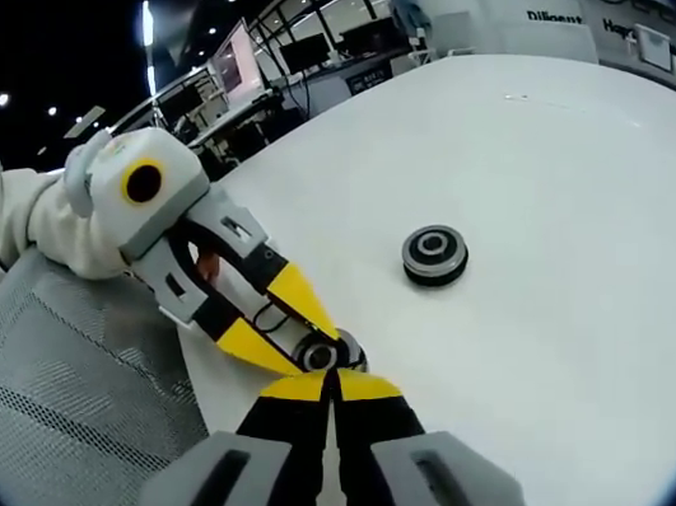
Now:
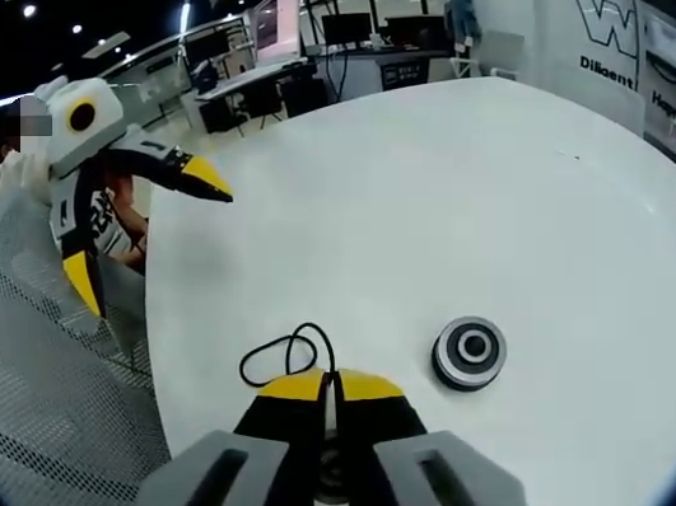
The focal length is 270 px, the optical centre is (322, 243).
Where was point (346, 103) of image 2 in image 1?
[318, 117]
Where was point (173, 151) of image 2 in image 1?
moved
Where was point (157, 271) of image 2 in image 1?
hidden
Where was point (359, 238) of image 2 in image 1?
[335, 209]
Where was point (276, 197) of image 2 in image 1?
[267, 203]
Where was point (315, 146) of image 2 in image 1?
[293, 159]
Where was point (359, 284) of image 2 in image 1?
[339, 238]
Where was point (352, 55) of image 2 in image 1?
[316, 77]
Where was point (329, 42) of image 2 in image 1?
[293, 71]
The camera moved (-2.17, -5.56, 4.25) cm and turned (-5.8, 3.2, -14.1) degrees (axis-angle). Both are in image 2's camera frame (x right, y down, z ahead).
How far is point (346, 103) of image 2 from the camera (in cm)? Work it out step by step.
Match in image 1: (318, 117)
Lens distortion: too large to triangulate
Depth ≈ 55.4 cm
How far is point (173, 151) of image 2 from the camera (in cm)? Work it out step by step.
Match in image 1: it moved, so can't triangulate
Depth ≈ 19.0 cm
